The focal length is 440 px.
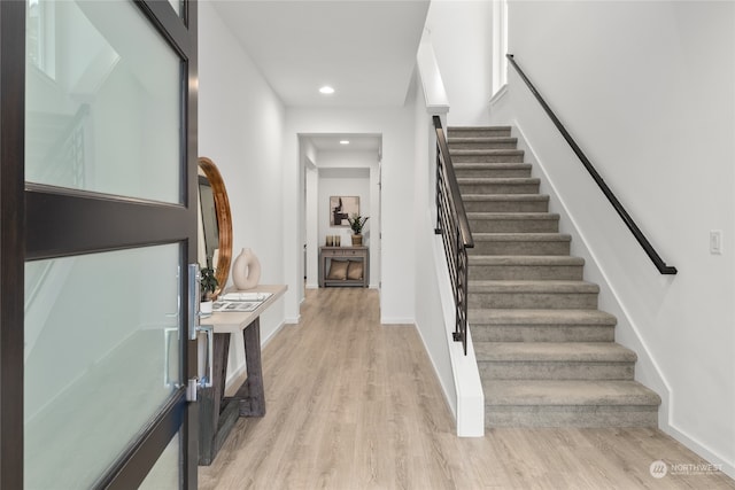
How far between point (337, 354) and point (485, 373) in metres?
1.59

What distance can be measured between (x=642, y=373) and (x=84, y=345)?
9.40 feet

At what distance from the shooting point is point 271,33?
10.5ft

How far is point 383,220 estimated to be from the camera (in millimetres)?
5273

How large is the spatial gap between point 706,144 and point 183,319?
7.90 feet

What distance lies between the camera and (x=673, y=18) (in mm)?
2336

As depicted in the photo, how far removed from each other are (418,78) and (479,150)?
0.98 meters

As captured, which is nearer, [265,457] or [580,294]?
[265,457]

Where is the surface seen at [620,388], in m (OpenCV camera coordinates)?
(1.46, 0.83, 2.55)

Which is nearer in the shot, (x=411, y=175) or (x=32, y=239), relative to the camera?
(x=32, y=239)

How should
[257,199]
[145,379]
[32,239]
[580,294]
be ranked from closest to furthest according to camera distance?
[32,239] < [145,379] < [580,294] < [257,199]

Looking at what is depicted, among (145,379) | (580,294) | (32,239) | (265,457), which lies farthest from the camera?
(580,294)

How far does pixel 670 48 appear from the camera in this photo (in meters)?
2.38

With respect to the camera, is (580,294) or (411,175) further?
(411,175)

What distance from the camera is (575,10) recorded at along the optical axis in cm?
349

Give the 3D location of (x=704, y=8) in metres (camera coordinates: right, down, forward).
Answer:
(1.61, -1.13, 2.11)

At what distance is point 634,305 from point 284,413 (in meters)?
2.24

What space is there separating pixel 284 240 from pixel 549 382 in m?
3.43

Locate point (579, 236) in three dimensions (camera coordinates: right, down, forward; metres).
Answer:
(1.65, -0.06, 3.46)

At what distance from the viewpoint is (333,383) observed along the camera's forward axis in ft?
10.4

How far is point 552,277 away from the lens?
3.37 metres

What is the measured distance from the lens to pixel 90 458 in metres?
0.72

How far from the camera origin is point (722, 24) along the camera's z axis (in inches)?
79.0
